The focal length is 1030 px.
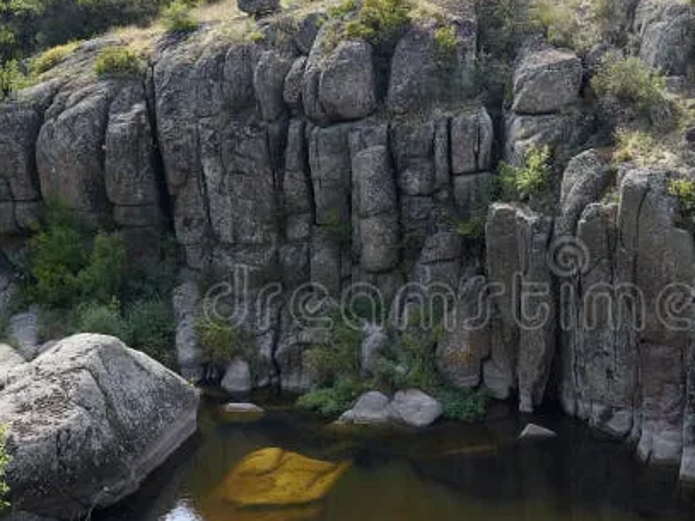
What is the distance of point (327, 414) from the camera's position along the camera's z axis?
30004mm

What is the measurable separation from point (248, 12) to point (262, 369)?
13.7 meters

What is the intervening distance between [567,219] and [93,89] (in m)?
17.9

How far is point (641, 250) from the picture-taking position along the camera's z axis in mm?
25385

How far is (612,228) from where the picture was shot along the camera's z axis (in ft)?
86.2

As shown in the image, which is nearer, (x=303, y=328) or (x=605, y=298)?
(x=605, y=298)

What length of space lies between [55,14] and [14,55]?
2464 millimetres

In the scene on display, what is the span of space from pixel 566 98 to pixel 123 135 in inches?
577

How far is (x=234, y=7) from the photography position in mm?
40996

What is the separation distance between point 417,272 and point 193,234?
27.1 feet

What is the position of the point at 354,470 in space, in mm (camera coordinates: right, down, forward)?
(191, 5510, 27114)

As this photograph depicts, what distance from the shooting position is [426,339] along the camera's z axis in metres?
30.3

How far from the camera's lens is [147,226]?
35762mm

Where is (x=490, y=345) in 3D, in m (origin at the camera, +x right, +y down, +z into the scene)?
(4.13, 2.46, 29.43)

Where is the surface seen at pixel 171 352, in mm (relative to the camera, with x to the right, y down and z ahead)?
(-5479, 2908, 33220)

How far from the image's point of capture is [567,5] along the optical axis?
34.2 m

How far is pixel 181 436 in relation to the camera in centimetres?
2914

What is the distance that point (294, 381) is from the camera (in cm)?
3199

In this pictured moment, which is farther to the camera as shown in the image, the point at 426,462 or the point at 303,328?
the point at 303,328

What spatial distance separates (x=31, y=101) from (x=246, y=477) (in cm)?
1684
